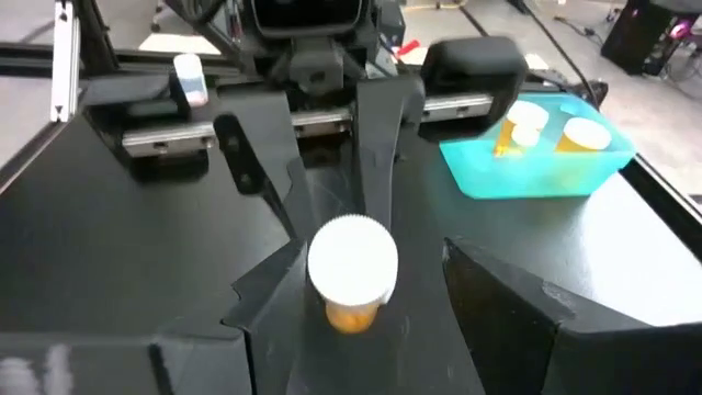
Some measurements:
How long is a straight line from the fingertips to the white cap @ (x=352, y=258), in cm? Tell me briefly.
The distance separating the white cap @ (x=352, y=258) from the fingertips is 1.2 centimetres.
